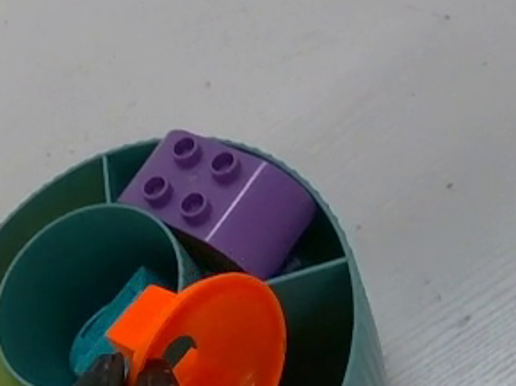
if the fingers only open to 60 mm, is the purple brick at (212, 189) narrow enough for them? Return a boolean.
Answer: True
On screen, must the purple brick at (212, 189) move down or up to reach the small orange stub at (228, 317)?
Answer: down
